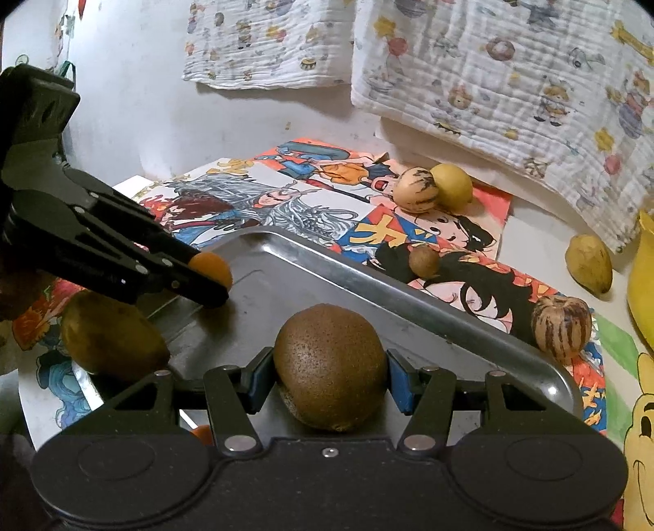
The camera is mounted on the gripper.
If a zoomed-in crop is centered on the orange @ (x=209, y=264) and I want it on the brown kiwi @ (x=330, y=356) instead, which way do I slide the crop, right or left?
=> Right.
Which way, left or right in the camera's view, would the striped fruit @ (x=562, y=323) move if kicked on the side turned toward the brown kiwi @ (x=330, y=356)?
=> Right.
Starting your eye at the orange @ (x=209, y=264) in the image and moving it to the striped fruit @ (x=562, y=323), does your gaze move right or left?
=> Right.
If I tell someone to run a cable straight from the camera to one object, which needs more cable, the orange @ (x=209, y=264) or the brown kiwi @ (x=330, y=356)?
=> The orange.
